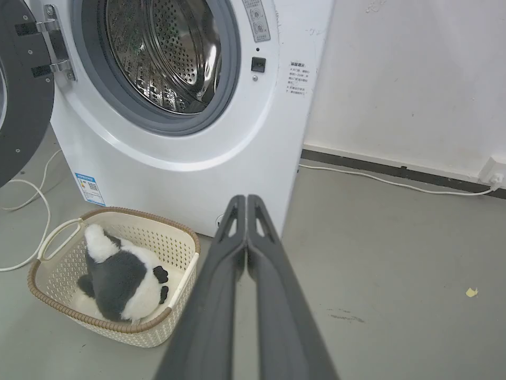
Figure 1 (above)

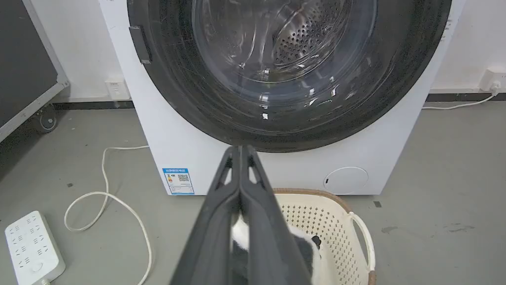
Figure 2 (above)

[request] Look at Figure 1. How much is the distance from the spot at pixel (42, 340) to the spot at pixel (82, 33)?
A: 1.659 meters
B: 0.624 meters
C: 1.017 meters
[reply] B
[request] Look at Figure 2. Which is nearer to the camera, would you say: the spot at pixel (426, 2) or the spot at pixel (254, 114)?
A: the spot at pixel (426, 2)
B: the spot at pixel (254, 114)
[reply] A
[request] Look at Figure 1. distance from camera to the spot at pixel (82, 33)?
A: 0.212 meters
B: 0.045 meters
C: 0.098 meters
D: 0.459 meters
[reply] D
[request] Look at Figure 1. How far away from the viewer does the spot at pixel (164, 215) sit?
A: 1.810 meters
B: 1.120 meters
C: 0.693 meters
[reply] C
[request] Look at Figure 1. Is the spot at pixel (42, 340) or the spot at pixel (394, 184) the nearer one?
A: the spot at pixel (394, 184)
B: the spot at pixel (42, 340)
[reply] B
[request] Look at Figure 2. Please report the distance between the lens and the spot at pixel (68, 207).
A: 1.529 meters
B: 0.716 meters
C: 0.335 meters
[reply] B
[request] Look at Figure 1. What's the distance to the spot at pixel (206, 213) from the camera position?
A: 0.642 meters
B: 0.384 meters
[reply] A
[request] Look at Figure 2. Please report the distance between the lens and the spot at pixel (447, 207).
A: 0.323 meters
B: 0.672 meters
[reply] B
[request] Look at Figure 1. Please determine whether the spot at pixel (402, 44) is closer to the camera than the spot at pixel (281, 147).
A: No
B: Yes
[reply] A
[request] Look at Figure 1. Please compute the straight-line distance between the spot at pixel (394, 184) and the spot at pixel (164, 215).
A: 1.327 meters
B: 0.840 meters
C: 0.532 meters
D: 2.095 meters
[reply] B
